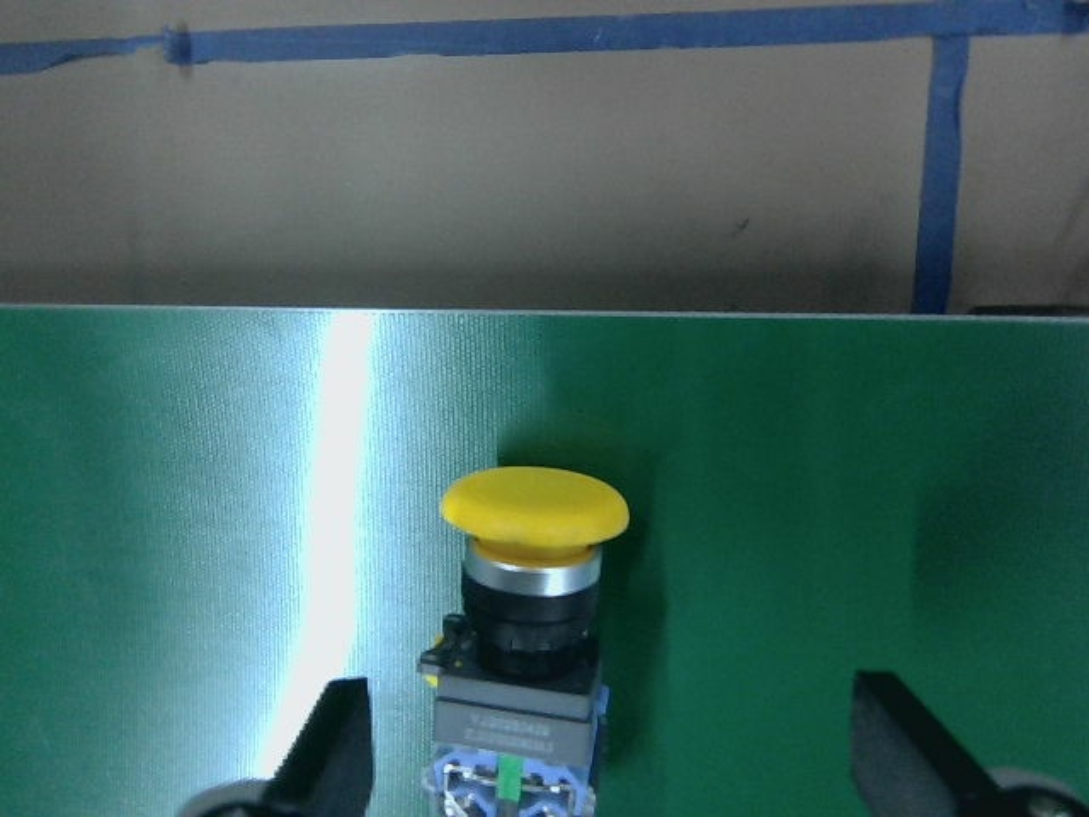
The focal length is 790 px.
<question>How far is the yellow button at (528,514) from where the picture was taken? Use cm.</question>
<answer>Approximately 16.2 centimeters.</answer>
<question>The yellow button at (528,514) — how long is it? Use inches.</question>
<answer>Around 1.6 inches, longest side.</answer>
